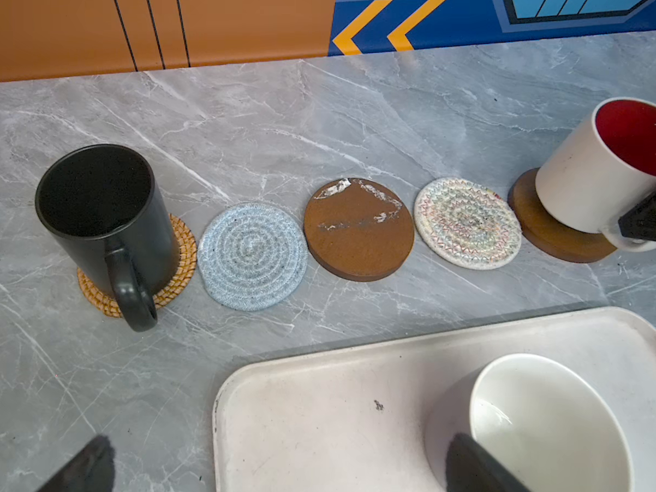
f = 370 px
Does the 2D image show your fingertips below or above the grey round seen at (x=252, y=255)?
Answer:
Below.
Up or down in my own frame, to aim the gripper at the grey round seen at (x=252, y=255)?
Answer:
Down.
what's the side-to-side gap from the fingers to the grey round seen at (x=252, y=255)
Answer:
Left by 0.024 m.
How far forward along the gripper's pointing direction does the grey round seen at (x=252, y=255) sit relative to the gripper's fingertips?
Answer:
~0.247 m.
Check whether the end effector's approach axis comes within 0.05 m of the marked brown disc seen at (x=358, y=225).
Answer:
No.
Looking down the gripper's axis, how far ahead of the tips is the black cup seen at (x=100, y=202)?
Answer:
~0.237 m.
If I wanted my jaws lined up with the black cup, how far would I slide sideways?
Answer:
Left by 0.152 m.
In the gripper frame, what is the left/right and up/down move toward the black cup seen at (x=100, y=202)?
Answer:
Left by 0.152 m and down by 0.022 m.
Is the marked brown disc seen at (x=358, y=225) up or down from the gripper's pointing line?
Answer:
Down.
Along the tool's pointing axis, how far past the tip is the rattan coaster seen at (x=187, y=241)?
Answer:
~0.259 m.
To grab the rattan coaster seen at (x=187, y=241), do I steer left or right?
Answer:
Left.
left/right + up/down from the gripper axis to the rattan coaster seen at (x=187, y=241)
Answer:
Left by 0.087 m and down by 0.066 m.
